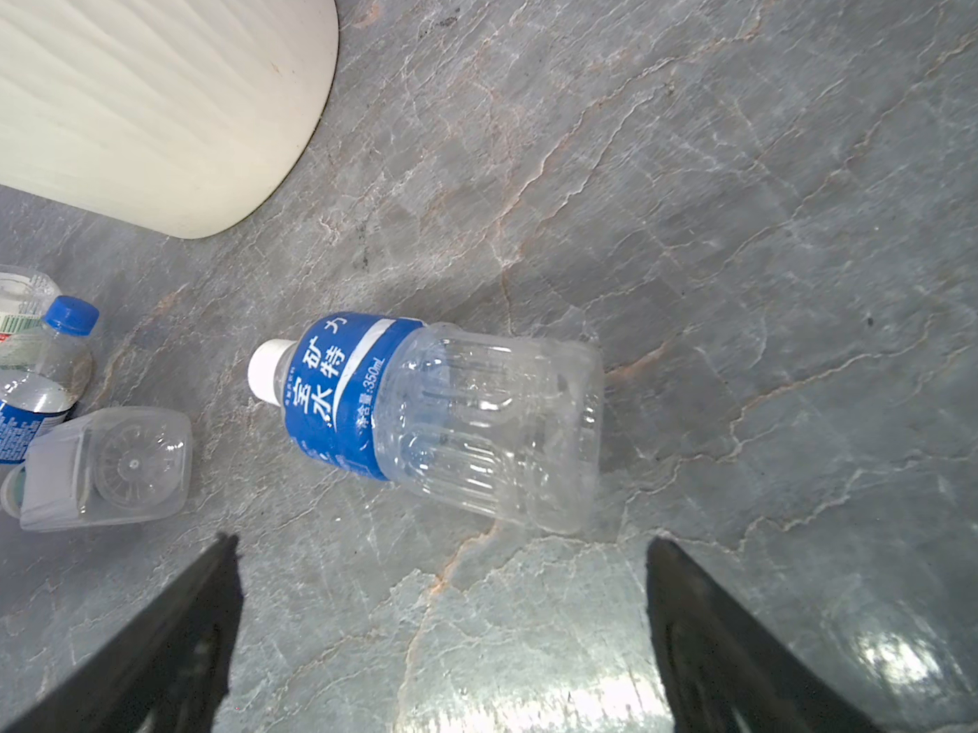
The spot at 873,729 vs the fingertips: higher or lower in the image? lower
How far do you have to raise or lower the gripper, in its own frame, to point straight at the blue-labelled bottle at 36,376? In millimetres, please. 116 down
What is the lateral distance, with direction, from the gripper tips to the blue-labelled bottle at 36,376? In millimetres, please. 296 left
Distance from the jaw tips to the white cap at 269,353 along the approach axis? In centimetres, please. 12.8
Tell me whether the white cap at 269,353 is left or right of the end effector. left
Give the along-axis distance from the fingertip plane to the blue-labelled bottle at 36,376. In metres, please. 0.226
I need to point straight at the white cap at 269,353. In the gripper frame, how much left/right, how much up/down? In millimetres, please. 80 left, then 35 down
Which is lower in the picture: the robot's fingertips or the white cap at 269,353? the robot's fingertips
